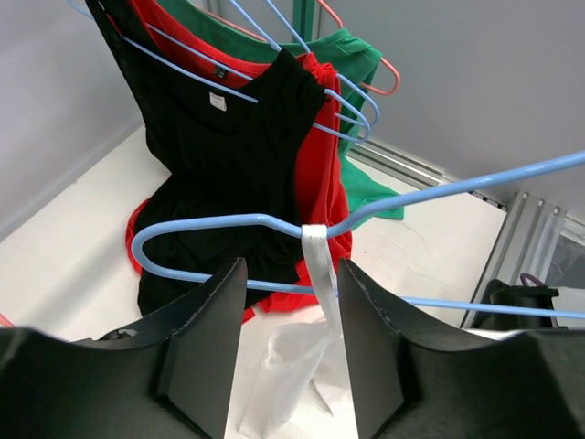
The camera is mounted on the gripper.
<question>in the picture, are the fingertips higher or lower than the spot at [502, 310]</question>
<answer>Higher.</answer>
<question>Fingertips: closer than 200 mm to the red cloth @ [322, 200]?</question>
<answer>No.</answer>
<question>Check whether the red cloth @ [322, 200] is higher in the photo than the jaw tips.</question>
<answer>Yes.</answer>
